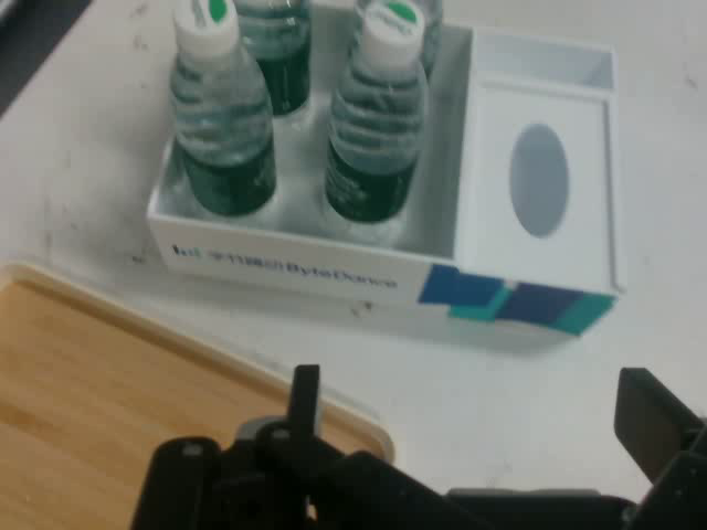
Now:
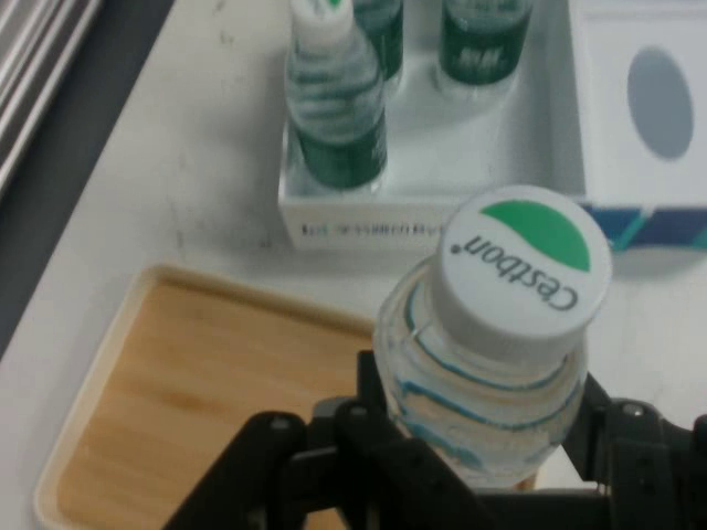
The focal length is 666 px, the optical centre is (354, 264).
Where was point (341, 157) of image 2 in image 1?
[221, 181]
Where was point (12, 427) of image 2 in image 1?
out of view
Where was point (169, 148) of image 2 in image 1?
[56, 144]
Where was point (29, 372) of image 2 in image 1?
out of view
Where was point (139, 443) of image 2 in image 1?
out of view
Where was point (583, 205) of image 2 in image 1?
[449, 269]
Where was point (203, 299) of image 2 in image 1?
[57, 306]
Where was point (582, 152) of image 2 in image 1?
[458, 216]
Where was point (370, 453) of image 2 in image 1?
on the gripper
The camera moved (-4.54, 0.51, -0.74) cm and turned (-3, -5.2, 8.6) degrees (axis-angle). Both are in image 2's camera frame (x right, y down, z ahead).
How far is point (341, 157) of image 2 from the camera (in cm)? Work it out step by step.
In image 1: (221, 181)
Lens distortion: small
With the camera's turn undone = (221, 181) rotated by (3, 5.2, -8.6) degrees = (269, 163)
Parallax in x = 269 − 341 = -72 px
Pixels from centre = 269 − 354 = -85 px
Depth = (focal length × move right − pixels from centre × move ahead) ÷ parallax = (666 × (-4.54) − (-85) × (-0.74)) ÷ (-72) = (-3023.64 − 62.9) ÷ (-72) = -3086.54 ÷ (-72) = 42.9 cm
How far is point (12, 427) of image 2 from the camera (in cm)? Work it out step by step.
In image 1: out of view, so can't triangulate
Depth by eye ≈ 46.1 cm
